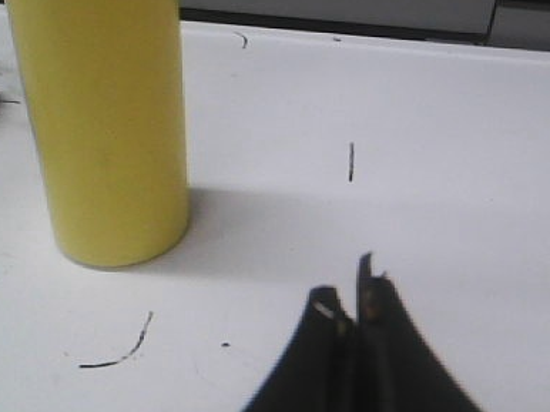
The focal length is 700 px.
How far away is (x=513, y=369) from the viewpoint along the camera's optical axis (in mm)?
289

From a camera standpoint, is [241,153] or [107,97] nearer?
[107,97]

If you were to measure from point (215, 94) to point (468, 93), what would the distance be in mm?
169

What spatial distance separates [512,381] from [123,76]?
19.5 centimetres

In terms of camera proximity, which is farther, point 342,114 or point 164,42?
point 342,114

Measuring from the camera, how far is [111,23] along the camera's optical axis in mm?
251

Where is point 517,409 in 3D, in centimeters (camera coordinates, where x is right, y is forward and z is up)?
(9.5, 27.5, -7.9)

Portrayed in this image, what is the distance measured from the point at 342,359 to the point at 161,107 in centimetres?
21.1

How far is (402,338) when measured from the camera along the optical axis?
93 mm

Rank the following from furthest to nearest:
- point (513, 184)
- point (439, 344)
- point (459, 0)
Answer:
1. point (459, 0)
2. point (513, 184)
3. point (439, 344)

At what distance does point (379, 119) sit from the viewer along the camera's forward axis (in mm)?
434

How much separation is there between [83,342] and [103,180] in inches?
2.56

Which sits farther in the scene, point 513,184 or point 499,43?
point 499,43

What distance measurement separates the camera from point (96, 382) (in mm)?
282

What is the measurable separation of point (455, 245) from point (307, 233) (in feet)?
0.243

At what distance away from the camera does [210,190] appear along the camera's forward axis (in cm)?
37.3

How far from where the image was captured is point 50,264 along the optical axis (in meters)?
0.329

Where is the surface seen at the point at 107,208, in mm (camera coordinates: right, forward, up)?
(-70, 304, -1)

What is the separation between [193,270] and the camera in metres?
0.328

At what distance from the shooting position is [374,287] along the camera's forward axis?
108 mm

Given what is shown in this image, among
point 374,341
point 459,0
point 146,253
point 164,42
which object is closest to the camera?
point 374,341

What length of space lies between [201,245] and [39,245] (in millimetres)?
73

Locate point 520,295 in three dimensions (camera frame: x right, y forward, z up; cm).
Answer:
(11.3, 32.1, -4.2)
